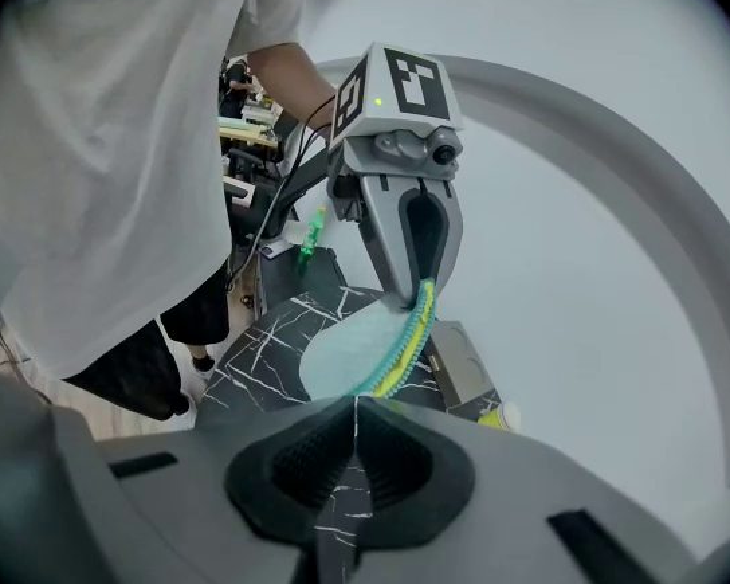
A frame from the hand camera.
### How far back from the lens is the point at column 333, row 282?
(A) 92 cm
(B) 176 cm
(A)

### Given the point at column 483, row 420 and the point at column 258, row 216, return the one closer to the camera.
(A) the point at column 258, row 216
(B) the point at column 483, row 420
(B)

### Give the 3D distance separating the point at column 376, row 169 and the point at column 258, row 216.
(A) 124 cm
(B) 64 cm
(A)

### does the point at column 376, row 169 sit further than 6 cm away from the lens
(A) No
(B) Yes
(B)

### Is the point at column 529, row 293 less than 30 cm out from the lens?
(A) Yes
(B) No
(B)

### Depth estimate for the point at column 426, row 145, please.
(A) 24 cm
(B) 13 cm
(B)

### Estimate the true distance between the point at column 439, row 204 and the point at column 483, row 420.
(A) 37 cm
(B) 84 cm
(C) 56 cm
(C)

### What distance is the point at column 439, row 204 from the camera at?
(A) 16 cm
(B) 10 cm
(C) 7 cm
(A)

